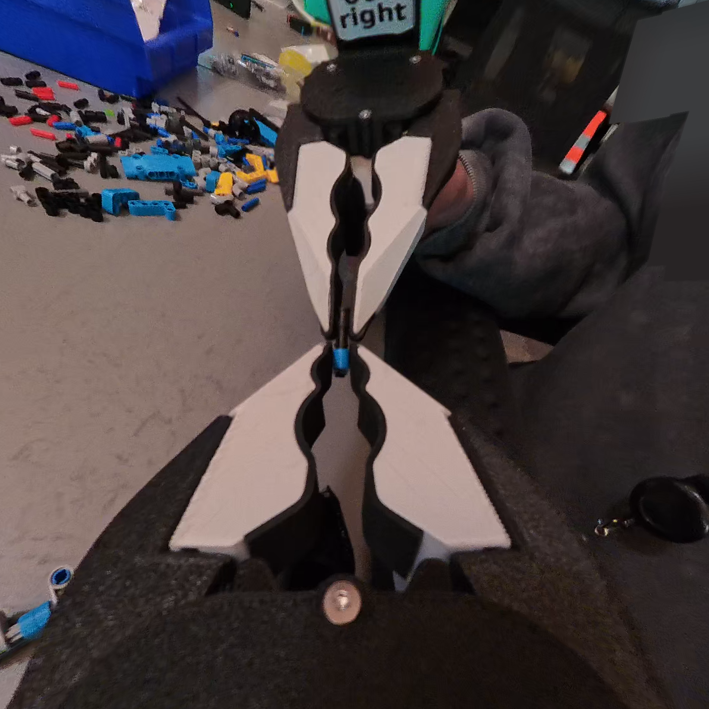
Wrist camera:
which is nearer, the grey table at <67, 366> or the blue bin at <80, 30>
That would be the grey table.
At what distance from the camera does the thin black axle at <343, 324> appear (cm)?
It's about 14.9 cm away.
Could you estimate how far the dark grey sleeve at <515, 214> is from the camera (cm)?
Roughly 26.7 cm from the viewpoint.
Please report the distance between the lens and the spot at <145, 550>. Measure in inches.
2.3 in, roughly.
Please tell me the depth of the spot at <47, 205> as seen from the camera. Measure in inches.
Looks like 9.5 in.
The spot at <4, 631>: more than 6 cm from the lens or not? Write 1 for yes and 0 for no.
1
